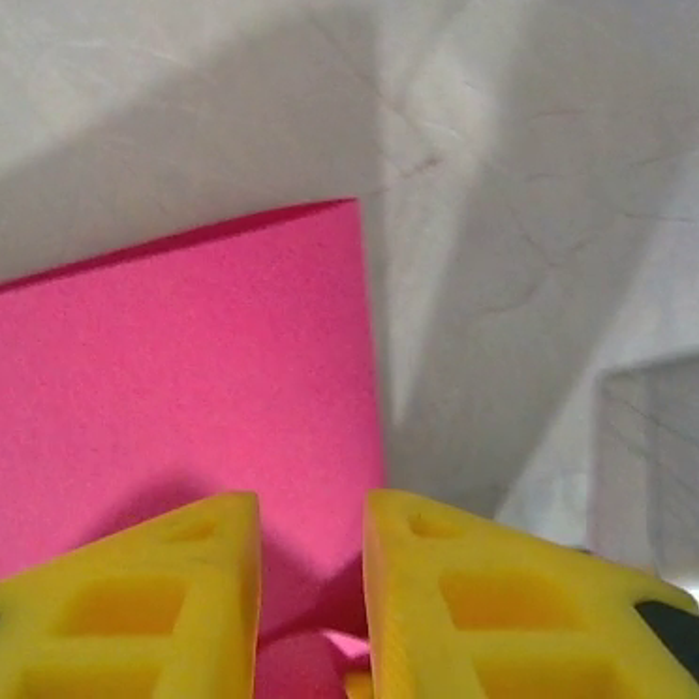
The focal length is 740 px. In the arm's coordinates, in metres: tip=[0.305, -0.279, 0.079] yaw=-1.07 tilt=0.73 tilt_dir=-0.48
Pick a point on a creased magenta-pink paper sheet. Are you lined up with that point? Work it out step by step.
Creased magenta-pink paper sheet: pixel (55, 408)
Going straight down, the gripper lands at: (125, 421)
Gap right in the picture ≈ -0.014 m
Gap up in the picture ≈ 0.004 m
Picture right, in the arm's axes = (cos(yaw), sin(yaw)) = (cos(-1.07), sin(-1.07)) = (0.480, -0.877)
Picture up, in the arm's axes = (-sin(yaw), cos(yaw)) = (0.877, 0.480)
Move = gap right * picture right + gap up * picture up = -0.014 * (0.480, -0.877) + 0.004 * (0.877, 0.480) = (-0.003, 0.014) m
New position = tip + move = (0.305, -0.279) + (-0.003, 0.014) = (0.302, -0.265) m
Length of the move = sqrt((-0.003)^2 + 0.014^2) = 0.014 m
Lined up (within 0.02 m)? 0.014 < 0.02, so yes
